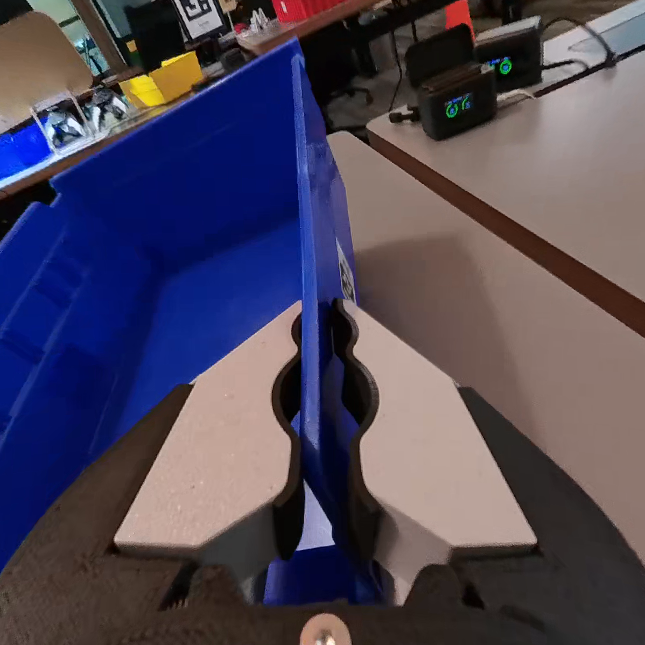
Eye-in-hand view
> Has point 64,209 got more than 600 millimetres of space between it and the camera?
no
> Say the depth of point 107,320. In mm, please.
312 millimetres
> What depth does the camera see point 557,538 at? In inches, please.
2.5 inches
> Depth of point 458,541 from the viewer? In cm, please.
6.3 centimetres
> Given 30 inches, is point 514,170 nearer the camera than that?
yes
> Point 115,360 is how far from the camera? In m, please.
0.305 metres
